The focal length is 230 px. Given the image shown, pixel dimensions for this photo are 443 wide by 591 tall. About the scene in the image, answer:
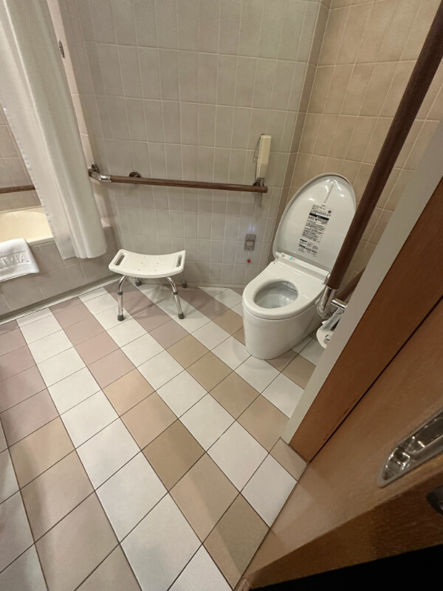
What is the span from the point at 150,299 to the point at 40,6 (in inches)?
61.2

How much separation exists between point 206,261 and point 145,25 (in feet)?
4.17

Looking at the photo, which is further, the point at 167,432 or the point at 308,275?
the point at 308,275

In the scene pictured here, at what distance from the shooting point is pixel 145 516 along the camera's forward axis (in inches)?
33.8

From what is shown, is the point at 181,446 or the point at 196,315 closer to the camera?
the point at 181,446

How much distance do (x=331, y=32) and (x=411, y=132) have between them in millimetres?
633

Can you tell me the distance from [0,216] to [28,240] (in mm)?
603

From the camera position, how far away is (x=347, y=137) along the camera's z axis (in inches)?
47.2

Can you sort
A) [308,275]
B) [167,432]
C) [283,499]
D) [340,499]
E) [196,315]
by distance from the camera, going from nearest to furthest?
[340,499]
[283,499]
[167,432]
[308,275]
[196,315]

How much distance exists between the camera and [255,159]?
55.1 inches

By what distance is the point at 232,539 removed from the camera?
82 cm

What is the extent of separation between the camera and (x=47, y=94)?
1175 mm

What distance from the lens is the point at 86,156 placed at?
1.57m

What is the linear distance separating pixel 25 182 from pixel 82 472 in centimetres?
216

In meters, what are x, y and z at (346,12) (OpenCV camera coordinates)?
(0.56, -1.26, 1.04)

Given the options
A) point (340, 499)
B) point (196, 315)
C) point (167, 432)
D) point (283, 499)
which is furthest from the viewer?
point (196, 315)

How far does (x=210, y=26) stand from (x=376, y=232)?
127 centimetres

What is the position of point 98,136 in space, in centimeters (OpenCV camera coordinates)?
(-72, -93, 137)

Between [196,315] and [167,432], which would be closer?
[167,432]

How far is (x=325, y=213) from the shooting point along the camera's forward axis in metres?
1.25

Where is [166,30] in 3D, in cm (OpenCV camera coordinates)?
(-26, -123, 108)

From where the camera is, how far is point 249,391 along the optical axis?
1269mm

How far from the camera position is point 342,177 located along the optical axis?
1.18 meters
